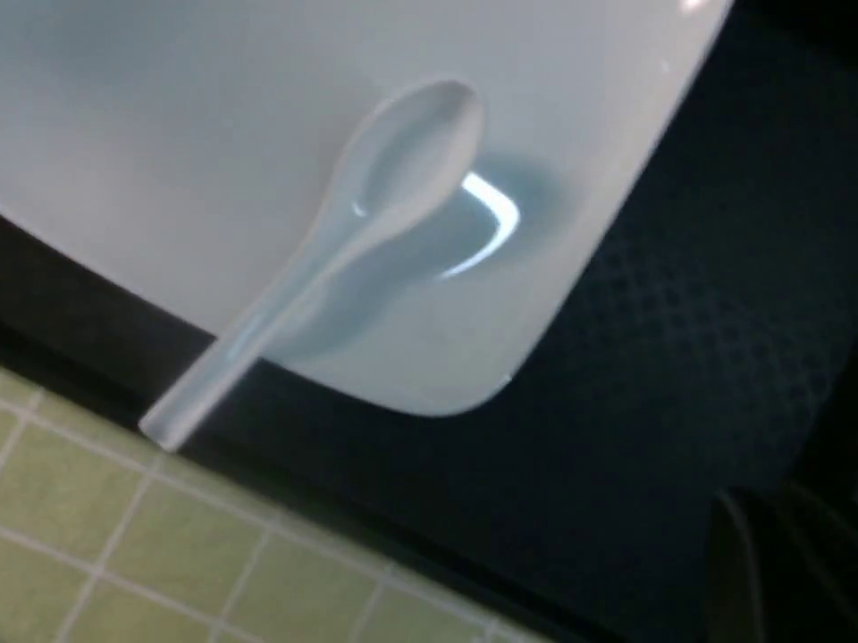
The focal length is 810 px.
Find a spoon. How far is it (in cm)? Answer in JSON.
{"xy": [408, 153], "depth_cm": 31.4}
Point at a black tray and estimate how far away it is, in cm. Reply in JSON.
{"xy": [773, 329], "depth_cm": 34.3}
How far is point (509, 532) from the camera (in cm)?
32.1
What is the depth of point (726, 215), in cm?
34.0
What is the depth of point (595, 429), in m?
0.33
